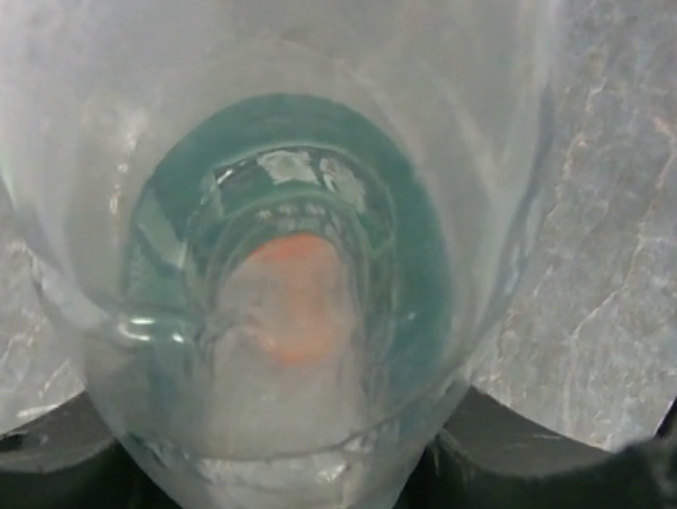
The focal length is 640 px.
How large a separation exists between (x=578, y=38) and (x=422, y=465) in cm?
61.2

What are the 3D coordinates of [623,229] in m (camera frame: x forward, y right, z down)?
(0.506, 0.218, -0.019)

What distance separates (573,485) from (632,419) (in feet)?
1.440

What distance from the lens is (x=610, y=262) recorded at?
1.612ft

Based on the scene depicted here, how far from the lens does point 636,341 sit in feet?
1.513

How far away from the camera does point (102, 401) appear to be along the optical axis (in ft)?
0.303

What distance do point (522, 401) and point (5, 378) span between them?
35.5 cm

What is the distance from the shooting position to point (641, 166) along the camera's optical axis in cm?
53.5

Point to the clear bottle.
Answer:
(269, 172)

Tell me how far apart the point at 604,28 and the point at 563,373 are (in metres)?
0.350

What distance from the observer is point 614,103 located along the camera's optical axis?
56.8 centimetres

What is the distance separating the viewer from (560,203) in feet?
1.691

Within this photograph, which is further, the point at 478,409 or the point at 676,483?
the point at 478,409

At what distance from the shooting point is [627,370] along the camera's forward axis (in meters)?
0.451

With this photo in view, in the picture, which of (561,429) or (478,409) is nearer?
(478,409)

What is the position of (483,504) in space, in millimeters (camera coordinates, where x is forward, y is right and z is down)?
(54, 12, 21)

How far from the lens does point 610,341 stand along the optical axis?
1.511 ft

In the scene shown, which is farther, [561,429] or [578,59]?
[578,59]
